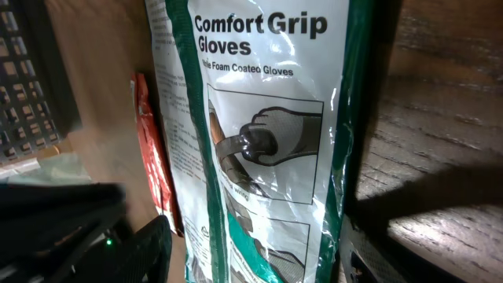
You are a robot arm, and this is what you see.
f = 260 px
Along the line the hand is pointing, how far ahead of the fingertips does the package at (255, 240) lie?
1.0 cm along the approach axis.

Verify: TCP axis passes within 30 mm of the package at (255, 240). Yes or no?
Yes

